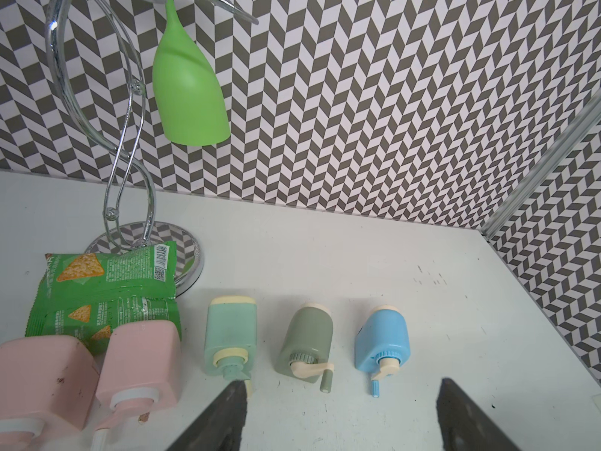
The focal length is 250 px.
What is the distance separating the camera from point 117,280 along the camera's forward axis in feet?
1.040

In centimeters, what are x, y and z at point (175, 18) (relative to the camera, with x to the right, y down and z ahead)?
(-13.1, -20.8, 30.6)

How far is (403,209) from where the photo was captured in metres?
0.682

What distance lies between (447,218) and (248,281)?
0.621 metres

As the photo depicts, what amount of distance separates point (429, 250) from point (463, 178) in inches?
8.10

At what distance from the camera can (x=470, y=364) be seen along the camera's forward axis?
16.13 inches

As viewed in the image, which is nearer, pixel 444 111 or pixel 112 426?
pixel 112 426

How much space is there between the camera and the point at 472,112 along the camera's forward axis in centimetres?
52.7

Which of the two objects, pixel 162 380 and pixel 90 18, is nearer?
pixel 162 380

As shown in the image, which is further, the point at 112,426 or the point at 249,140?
the point at 249,140

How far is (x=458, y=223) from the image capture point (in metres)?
0.757

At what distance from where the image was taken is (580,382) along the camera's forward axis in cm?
42.8

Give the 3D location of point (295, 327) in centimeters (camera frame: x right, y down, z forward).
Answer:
(-0.4, 11.8, 30.6)

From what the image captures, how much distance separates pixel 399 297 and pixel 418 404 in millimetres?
185

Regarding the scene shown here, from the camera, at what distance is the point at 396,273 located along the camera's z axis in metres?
0.534

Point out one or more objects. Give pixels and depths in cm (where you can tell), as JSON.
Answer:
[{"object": "chrome glass stand", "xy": [130, 128]}, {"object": "chips bag", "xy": [103, 281], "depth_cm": 31.4}]

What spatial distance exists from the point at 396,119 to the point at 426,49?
0.383ft

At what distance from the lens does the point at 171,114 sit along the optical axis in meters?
0.334
